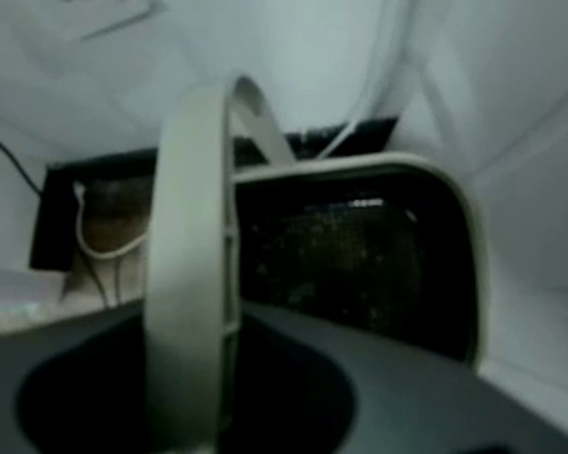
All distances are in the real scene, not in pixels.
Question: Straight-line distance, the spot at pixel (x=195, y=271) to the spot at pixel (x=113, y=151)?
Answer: Roughly 381 millimetres in a straight line.

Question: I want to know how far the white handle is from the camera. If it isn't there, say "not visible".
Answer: 83 millimetres or so.

